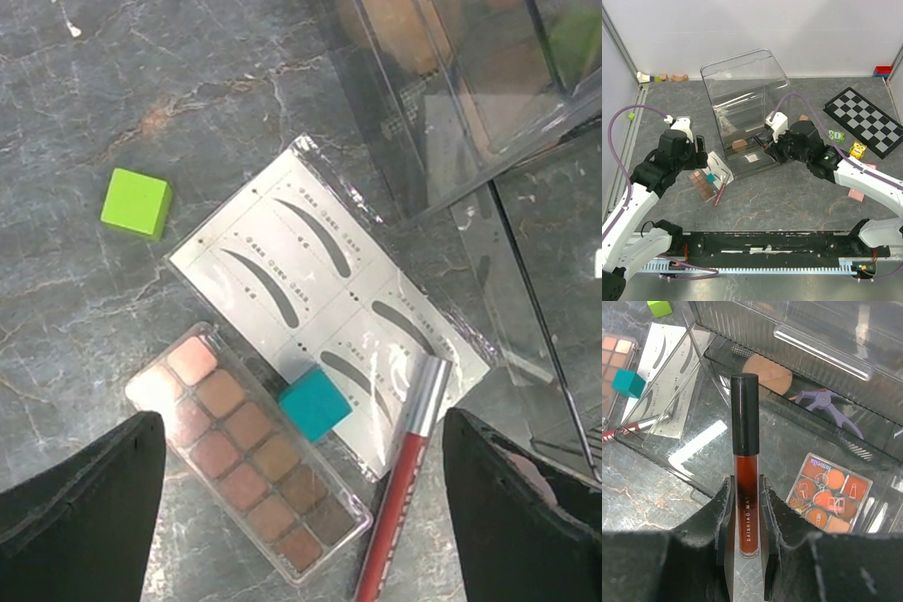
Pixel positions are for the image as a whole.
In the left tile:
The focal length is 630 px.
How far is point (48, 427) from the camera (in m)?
0.299
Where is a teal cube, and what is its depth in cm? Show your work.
Pixel: (314, 405)
Edge pixels: (294, 380), (332, 426)
Size in pixels = sqrt((332 - 294)^2 + (426 - 380)^2) = 60 px
Actual size ≈ 2.7 cm
Depth = focal length * actual size / size in pixels = 630 * 2.7 / 60 = 28.4 cm
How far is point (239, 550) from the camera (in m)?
0.311
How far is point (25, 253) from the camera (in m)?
0.297
